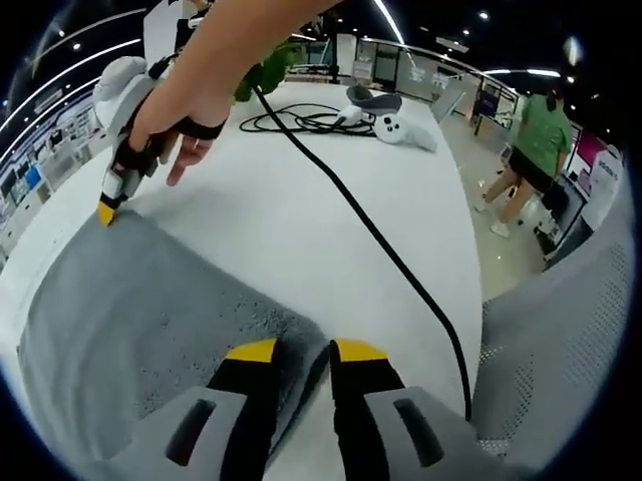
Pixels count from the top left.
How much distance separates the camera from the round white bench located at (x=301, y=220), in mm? 202
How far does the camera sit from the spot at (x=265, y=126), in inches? 16.0
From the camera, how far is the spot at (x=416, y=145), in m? 0.379
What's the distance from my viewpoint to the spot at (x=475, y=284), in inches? 6.2
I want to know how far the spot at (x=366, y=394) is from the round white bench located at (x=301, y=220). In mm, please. 163
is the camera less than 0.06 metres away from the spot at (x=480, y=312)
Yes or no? no
